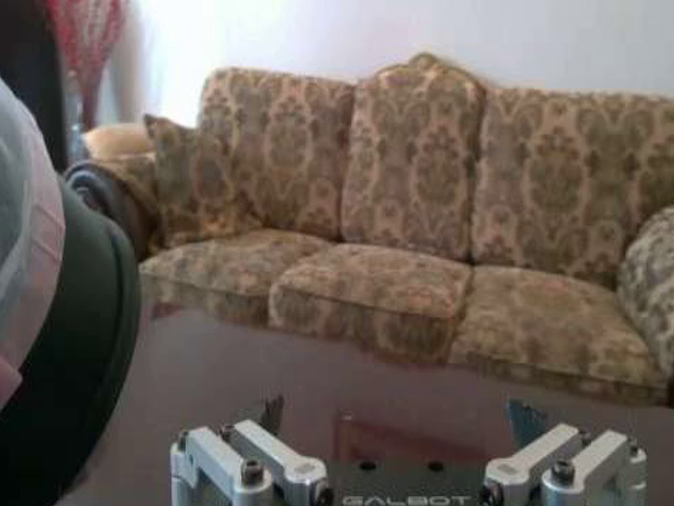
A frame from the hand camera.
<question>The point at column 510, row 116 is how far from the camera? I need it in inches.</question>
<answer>From where the picture was taken, the point at column 510, row 116 is about 68.7 in away.</answer>
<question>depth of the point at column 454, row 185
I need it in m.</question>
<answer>From the viewpoint of this photo, the point at column 454, row 185 is 1.820 m away.</answer>
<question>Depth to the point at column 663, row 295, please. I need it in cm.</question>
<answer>The estimated depth of the point at column 663, row 295 from the camera is 120.0 cm.</answer>
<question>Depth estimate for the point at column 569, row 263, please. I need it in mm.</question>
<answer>The point at column 569, row 263 lies at roughly 1650 mm from the camera.</answer>
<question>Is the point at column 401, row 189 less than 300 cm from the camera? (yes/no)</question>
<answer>yes</answer>
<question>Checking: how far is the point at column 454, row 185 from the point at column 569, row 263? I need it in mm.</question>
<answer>Going straight from the point at column 454, row 185 to the point at column 569, row 263 covers 480 mm.</answer>
